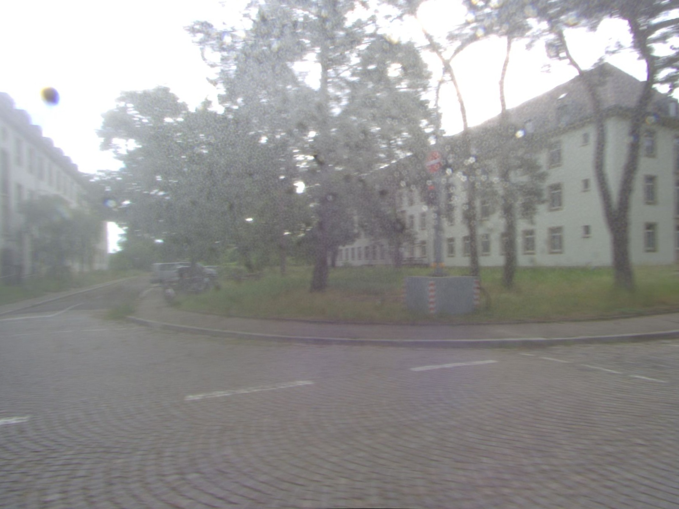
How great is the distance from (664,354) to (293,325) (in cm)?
752

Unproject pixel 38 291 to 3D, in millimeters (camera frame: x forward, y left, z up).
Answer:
(23961, 16514, -1947)

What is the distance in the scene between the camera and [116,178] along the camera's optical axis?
2586cm

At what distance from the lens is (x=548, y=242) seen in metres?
34.8

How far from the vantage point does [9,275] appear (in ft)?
92.9

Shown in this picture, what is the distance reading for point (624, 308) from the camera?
1083 cm

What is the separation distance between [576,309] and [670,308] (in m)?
2.87

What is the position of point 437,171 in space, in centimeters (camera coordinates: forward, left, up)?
(1075, -257, 208)

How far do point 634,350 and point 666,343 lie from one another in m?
1.35

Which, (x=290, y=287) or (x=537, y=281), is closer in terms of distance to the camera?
(x=290, y=287)

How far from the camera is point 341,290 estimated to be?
680 inches

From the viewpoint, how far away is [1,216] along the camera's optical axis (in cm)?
2954

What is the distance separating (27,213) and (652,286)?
129ft

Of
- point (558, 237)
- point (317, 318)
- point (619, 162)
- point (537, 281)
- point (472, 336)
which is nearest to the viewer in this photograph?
point (472, 336)

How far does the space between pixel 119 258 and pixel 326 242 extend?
2749 inches

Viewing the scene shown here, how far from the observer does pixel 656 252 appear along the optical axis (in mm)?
30772

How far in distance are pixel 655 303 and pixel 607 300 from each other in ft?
4.17

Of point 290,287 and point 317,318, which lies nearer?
point 317,318

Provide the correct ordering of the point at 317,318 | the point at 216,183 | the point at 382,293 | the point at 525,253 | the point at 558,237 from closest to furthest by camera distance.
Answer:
the point at 317,318 → the point at 216,183 → the point at 382,293 → the point at 558,237 → the point at 525,253

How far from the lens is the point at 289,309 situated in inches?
466

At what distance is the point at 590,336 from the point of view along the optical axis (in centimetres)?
806

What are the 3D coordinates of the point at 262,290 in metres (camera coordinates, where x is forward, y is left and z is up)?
(16.46, 2.96, -1.37)

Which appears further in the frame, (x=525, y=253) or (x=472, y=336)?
(x=525, y=253)
